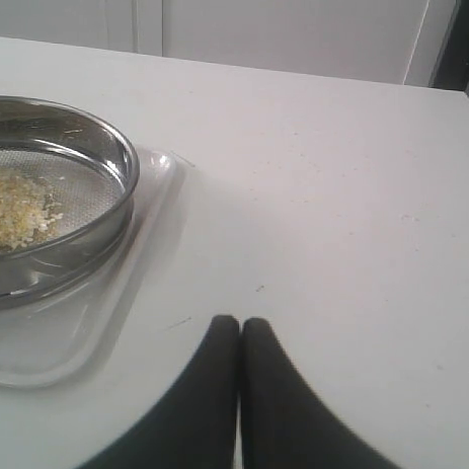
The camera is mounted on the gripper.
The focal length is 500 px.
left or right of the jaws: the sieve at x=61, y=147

left

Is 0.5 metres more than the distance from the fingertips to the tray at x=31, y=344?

yes

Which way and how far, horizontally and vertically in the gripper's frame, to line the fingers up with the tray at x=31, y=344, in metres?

left 0.12 metres / down 0.10 metres

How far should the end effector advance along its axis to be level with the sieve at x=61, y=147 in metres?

0.33 metres

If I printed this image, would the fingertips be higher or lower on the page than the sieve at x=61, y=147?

lower

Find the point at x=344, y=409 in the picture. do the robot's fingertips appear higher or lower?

higher

